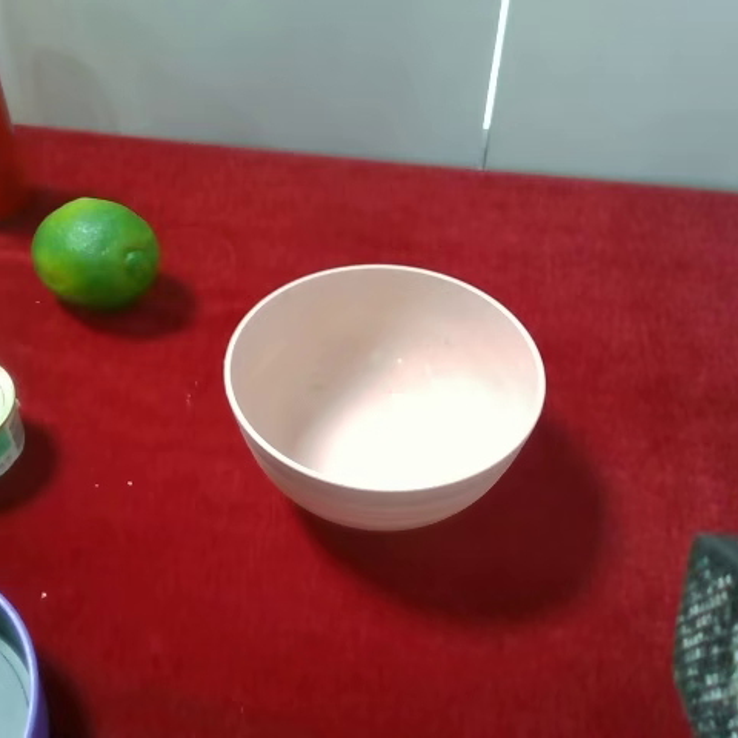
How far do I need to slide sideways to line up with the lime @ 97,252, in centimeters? Left: 10.2 centimeters
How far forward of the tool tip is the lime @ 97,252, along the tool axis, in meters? ~0.416 meters
